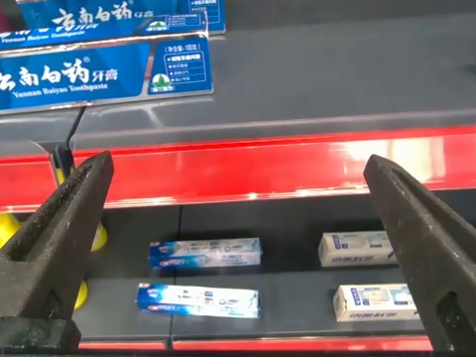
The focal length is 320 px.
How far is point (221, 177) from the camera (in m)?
0.210
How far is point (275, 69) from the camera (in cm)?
25.6
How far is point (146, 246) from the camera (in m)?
0.653
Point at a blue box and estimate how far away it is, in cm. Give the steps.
Pixel: (223, 252)
Edges: (149, 256), (260, 251)
Apparent size = √((260 − 149)² + (256 − 251)²) = 111 px
True size ≈ 20.8 cm
Depth = focal length × true size ÷ apparent size = 320 × 20.8 ÷ 111 = 60.0 cm
